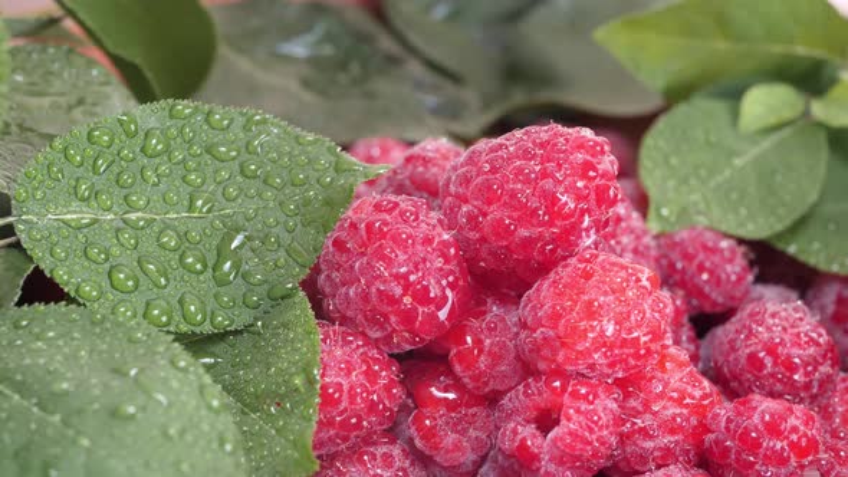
The ripe red raspberry at x=529, y=200 and the green leaf at x=183, y=213 are 4 centimetres apart.
Edge to edge, the green leaf at x=183, y=213 spans 3 centimetres.
The ripe red raspberry at x=529, y=200 has a width of 2 centimetres.
